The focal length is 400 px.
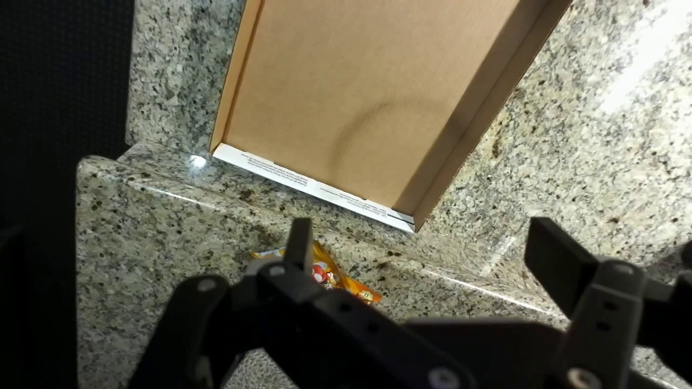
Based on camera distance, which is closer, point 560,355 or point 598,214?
point 560,355

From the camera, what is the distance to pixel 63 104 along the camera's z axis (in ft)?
1.914

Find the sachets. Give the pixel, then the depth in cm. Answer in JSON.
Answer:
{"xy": [330, 275], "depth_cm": 53.1}

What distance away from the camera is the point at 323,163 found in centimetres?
58.4

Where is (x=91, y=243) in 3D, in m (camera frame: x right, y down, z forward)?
(-0.345, 0.065, 0.532)

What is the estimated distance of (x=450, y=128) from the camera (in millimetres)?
551

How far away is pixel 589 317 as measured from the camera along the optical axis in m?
0.090

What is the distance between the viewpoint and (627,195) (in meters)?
0.589

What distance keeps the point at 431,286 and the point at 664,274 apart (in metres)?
0.425

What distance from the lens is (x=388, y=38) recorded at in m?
0.498

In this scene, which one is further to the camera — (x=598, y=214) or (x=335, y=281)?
(x=598, y=214)

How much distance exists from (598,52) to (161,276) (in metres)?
0.648

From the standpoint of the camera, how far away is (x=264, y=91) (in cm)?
53.3

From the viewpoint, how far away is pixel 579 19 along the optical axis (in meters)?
0.480

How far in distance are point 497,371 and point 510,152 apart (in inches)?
21.00

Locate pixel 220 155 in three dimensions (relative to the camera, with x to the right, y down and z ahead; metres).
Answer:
(-0.179, -0.056, 0.554)

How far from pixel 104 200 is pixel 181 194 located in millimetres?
97
